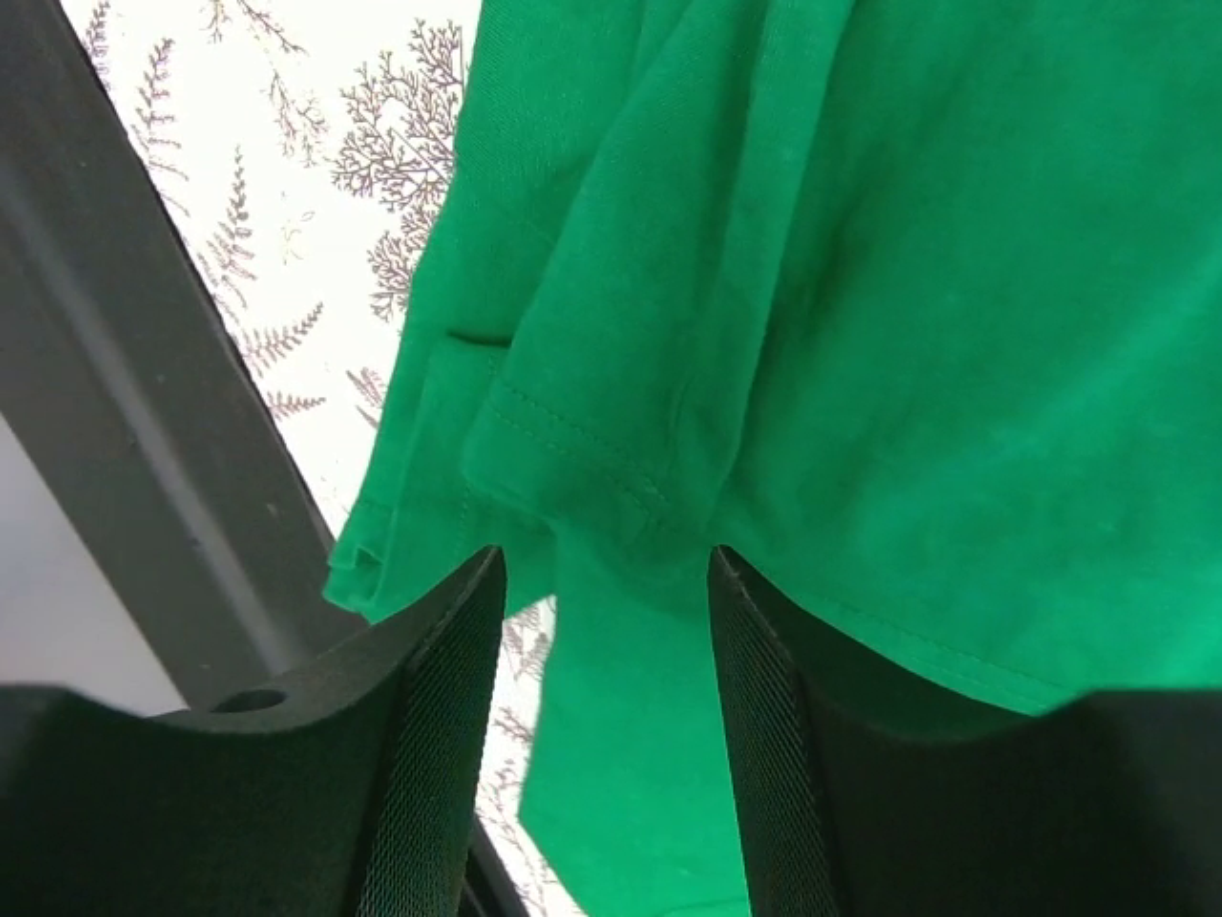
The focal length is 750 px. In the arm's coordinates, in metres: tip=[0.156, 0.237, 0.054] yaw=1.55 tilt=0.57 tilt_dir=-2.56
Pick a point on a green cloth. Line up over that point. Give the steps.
Green cloth: at (833, 287)
Going straight down, the gripper lands at: (637, 517)
Offset right in the picture: about 0.036 m
Offset up in the picture: about 0.052 m
Picture right, in the arm's axes = (cos(yaw), sin(yaw)) = (cos(1.55), sin(1.55)) = (0.021, 1.000)
Picture up, in the arm's axes = (-sin(yaw), cos(yaw)) = (-1.000, 0.021)
Move = offset right * picture right + offset up * picture up = 0.036 * (0.021, 1.000) + 0.052 * (-1.000, 0.021) = (-0.051, 0.037) m
Goal = tip + move = (0.156, 0.237) + (-0.051, 0.037) = (0.105, 0.274) m
Distance to move = sqrt((-0.051)^2 + 0.037^2) = 0.063 m
Already lined up (within 0.02 m)? 0.063 >= 0.02, so no
